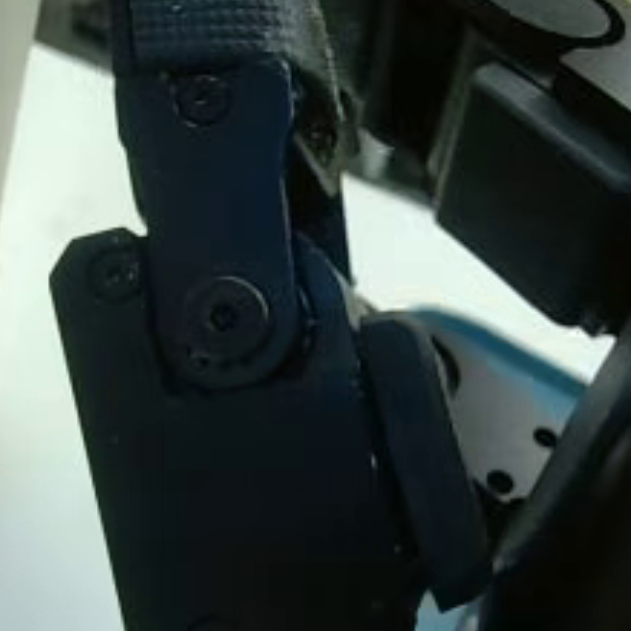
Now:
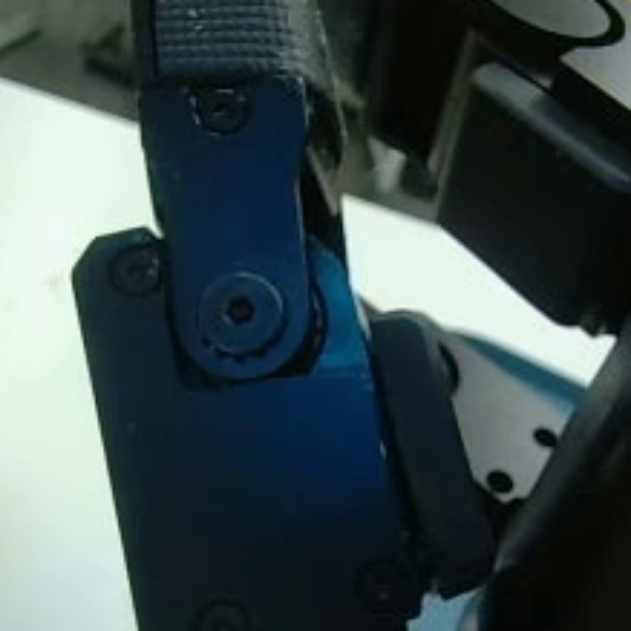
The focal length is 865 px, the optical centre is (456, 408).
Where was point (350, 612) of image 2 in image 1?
moved
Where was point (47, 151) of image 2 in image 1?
[50, 104]
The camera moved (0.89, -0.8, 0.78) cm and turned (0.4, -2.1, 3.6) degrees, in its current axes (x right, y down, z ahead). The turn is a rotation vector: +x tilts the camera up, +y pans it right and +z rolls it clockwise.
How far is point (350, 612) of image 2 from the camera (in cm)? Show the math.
Same point in image 1: it moved, so can't triangulate
Depth by eye: about 7.5 cm
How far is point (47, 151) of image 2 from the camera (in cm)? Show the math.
Same point in image 1: (50, 104)
Lens distortion: small
Without the rotation = (50, 104) rotated by (-0.4, 2.1, -3.6) degrees = (71, 140)
Shift in x = 71 - 47 = 24 px
Pixels from centre = 71 - 456 = -385 px
Depth = (focal length * move right - pixels from centre * move ahead) / shift = (865 * 0.89 - (-385) * 0.78) / 24 = (769.85 - (-300.3)) / 24 = 1070.15 / 24 = 44.6 cm
